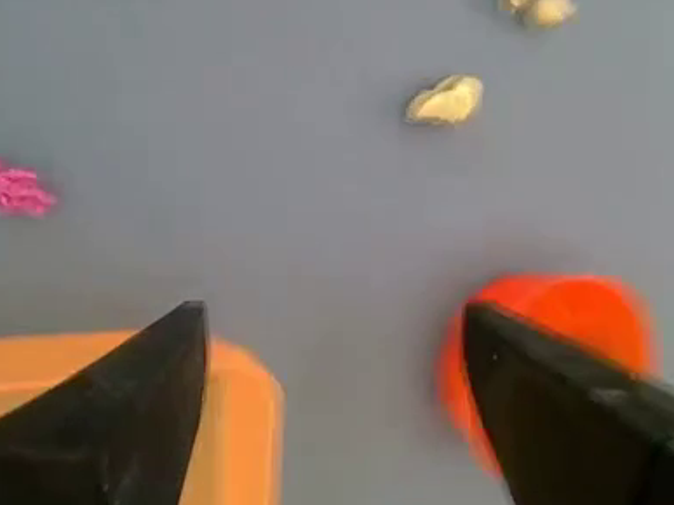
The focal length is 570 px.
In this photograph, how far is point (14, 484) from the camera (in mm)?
40

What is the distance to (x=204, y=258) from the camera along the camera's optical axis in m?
0.259

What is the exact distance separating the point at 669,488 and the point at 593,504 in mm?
14

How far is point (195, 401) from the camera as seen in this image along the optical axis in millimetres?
90

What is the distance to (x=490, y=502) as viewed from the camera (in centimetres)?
35.5

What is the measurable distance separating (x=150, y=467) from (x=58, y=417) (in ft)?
0.049

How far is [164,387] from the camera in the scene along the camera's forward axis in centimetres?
7.3

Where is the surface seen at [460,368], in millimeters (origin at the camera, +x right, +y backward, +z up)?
(63, -302, -60)

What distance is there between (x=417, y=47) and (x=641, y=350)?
20.7 centimetres

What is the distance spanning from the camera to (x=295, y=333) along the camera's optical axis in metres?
0.284

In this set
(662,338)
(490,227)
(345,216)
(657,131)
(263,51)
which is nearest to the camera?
(263,51)

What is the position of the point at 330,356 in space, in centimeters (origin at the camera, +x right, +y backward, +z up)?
(-0.4, -29.4, -5.3)

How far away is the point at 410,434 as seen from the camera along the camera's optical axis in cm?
32.3

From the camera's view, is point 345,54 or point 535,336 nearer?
point 535,336

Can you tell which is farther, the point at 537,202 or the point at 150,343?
the point at 537,202

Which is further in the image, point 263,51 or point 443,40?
point 443,40

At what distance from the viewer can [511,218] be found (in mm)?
324

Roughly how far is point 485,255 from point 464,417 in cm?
8.9

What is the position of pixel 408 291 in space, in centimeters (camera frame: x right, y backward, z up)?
(3.7, -30.6, -2.1)

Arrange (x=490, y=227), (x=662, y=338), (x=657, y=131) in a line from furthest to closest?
(x=662, y=338), (x=657, y=131), (x=490, y=227)

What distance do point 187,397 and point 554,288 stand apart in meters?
0.261

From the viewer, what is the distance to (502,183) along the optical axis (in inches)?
12.49

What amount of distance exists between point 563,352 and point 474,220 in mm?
235
